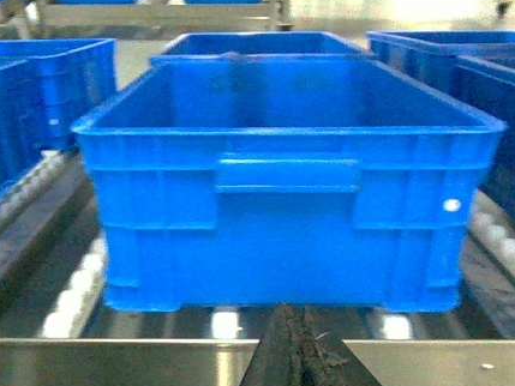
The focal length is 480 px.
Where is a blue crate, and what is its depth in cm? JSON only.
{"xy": [295, 180], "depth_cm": 35.1}
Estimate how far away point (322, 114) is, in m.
0.767
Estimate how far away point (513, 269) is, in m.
0.505
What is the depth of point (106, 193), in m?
0.377
